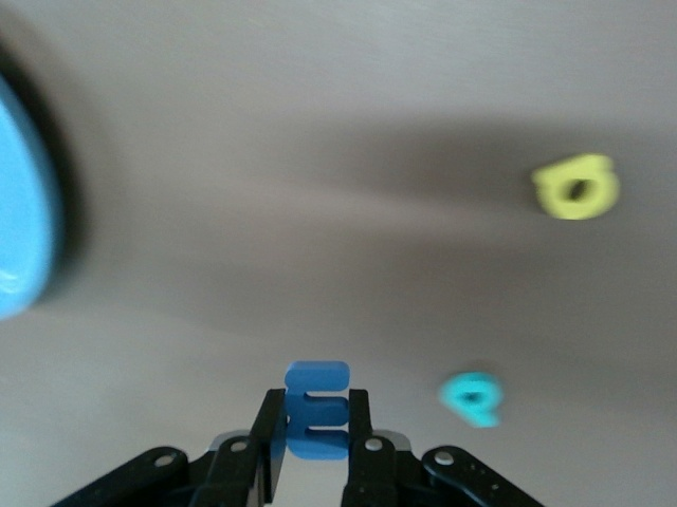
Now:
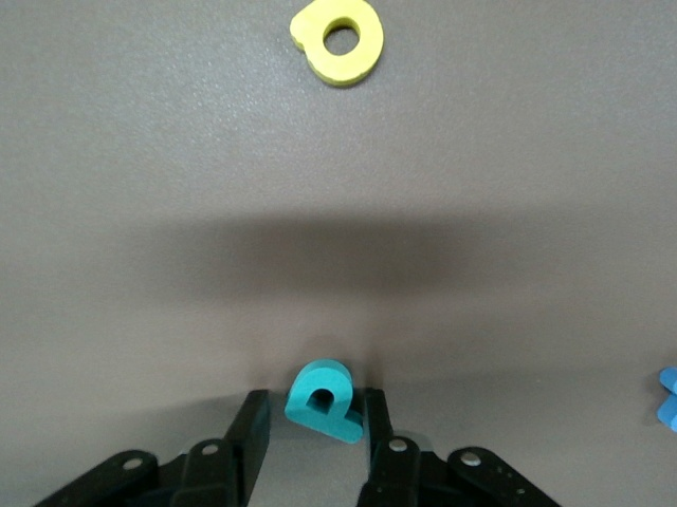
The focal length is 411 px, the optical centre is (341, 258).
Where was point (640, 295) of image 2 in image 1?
out of view
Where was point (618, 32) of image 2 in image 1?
out of view
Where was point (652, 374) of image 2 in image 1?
out of view
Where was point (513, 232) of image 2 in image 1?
[653, 335]
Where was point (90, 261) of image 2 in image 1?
[349, 273]
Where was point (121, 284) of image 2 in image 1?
[364, 291]
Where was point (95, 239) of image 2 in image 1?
[357, 261]
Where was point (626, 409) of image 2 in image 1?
out of view
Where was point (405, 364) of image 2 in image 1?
[533, 391]
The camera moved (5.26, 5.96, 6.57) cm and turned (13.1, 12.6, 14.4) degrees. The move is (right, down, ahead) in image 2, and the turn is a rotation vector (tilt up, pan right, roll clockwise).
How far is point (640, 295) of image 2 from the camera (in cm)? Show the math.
Same point in image 1: out of view, so can't triangulate
Depth ≈ 15.4 cm
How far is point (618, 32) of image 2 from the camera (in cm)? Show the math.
Same point in image 1: out of view, so can't triangulate
Depth ≈ 13.4 cm
